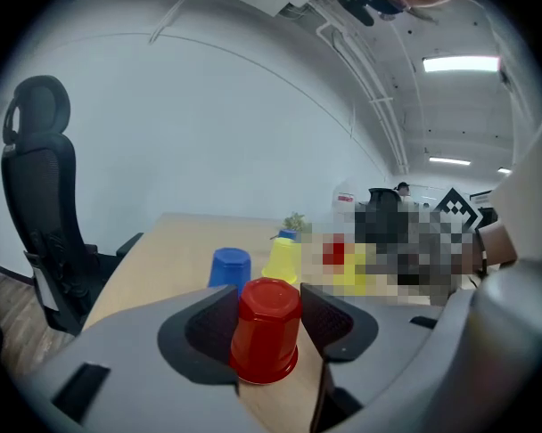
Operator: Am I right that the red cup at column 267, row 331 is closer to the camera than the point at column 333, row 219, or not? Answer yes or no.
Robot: Yes.
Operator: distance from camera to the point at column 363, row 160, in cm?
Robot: 215.7 cm.
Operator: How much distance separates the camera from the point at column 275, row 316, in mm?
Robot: 76 mm.
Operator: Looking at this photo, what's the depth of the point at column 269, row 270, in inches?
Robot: 9.9 in.
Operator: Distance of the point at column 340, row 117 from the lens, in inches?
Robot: 62.3 in.
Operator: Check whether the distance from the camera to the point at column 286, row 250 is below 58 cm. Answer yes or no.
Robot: Yes.
